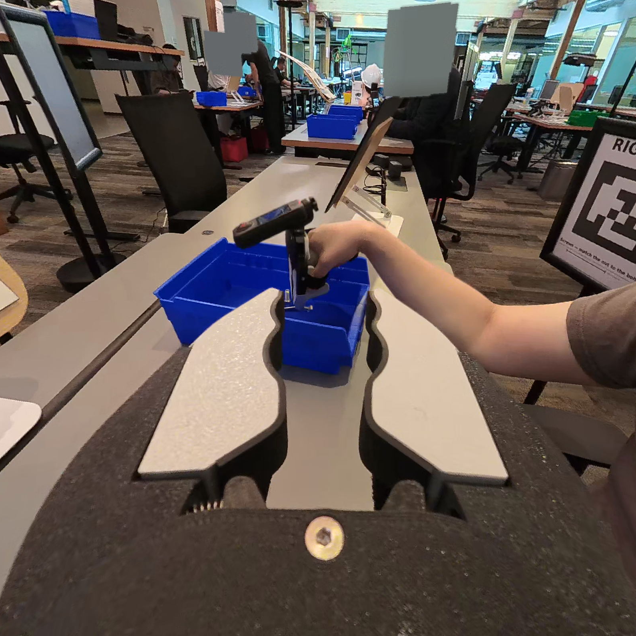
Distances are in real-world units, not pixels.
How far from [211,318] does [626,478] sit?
52.7 cm

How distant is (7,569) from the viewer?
11.63 inches

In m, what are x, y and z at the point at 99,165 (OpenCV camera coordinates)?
(-2.788, -1.960, 4.165)

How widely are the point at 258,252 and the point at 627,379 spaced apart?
0.564 m

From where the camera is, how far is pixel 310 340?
1.461 feet

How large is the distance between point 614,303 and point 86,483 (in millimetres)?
458

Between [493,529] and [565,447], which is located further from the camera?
[565,447]

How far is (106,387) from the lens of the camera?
45.8cm

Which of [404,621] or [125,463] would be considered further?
[125,463]

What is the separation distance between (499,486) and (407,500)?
1.9 centimetres

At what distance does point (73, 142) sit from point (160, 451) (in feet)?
3.424

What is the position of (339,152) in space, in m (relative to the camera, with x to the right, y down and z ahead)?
(0.131, -1.004, 1.922)

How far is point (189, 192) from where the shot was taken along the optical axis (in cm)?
140.5

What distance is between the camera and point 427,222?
3.620ft

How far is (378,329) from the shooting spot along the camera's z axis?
0.334 ft

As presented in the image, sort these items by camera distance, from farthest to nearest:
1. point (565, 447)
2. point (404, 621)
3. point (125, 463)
point (565, 447) → point (125, 463) → point (404, 621)

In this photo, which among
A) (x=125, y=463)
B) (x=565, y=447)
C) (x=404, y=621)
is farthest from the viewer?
(x=565, y=447)

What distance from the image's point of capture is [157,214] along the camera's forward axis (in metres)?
2.898

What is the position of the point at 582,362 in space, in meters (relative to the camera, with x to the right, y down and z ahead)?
(0.304, 0.050, 0.361)

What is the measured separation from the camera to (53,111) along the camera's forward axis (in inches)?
28.84

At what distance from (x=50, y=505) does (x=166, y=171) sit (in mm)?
1499

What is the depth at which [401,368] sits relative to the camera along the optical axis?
87mm
